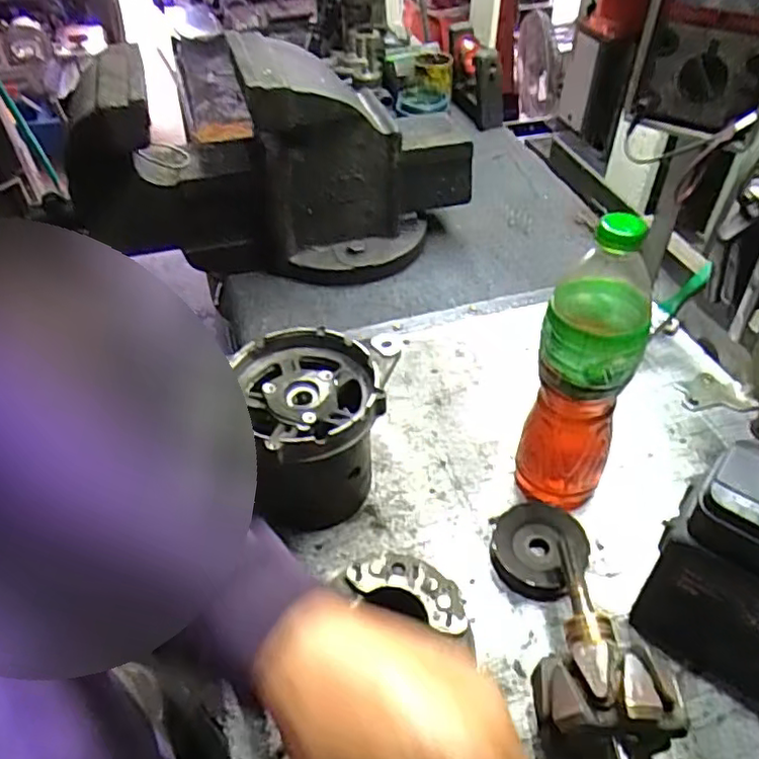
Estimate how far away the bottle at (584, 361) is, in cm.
51.6
